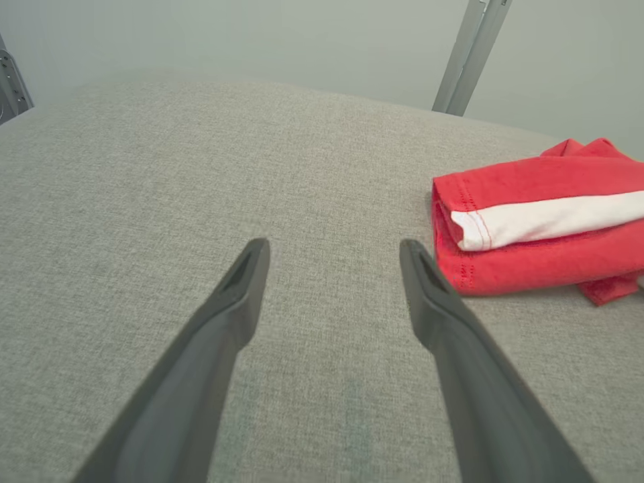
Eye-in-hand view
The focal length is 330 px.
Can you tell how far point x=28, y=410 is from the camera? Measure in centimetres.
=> approx. 13.3 cm
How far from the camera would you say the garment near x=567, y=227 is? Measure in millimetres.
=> approx. 192 mm
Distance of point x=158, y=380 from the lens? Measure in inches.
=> approx. 2.5 in
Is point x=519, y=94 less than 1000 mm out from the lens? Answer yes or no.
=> yes
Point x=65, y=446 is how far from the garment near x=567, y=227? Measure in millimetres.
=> approx. 272 mm
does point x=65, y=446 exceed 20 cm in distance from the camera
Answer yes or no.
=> no
